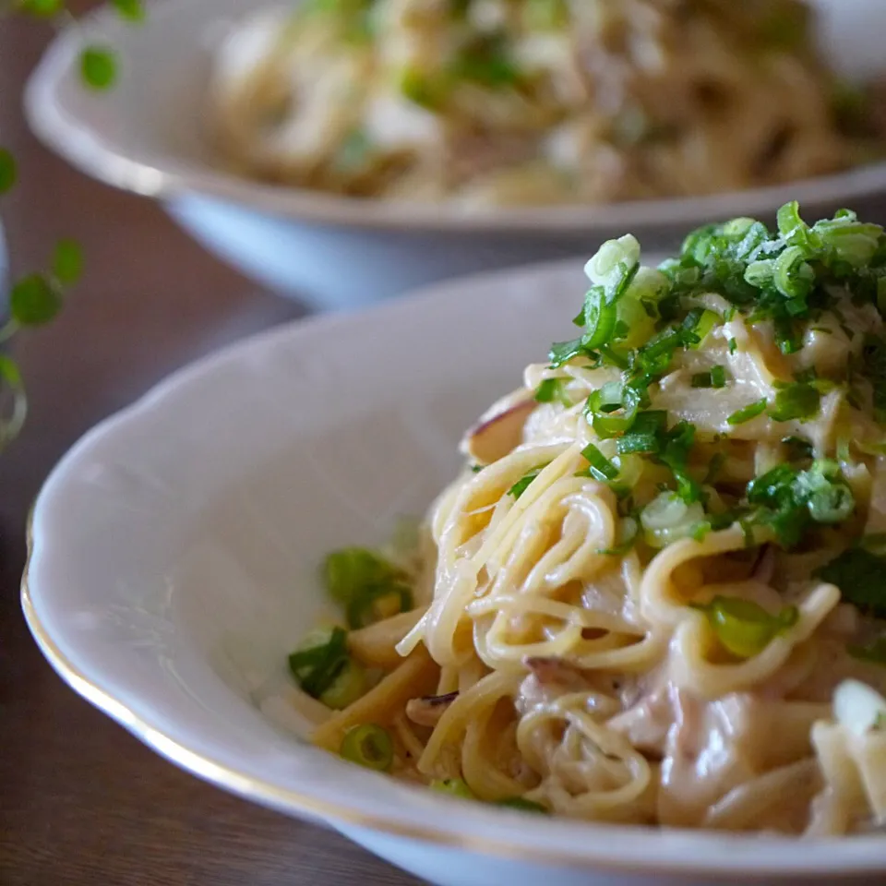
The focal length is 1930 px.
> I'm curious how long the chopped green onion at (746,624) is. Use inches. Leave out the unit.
0.6
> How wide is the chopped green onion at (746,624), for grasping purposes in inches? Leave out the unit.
0.3
